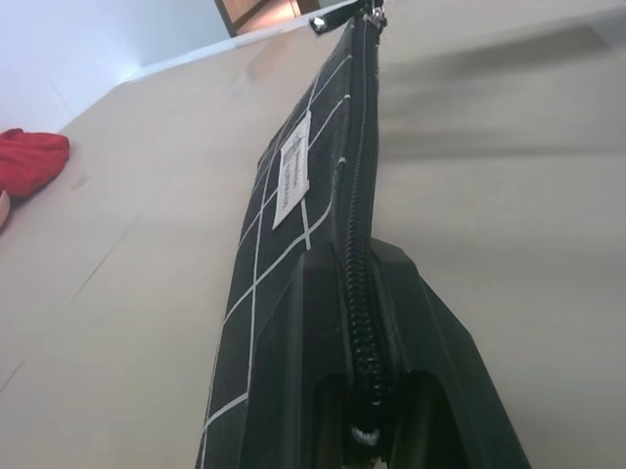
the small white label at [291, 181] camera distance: 0.153 m
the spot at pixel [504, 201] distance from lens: 0.190 m
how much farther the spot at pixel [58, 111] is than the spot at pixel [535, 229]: 0.488 m
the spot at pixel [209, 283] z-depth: 0.224 m
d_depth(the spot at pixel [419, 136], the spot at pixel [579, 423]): 0.144 m
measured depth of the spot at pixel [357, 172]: 0.094 m
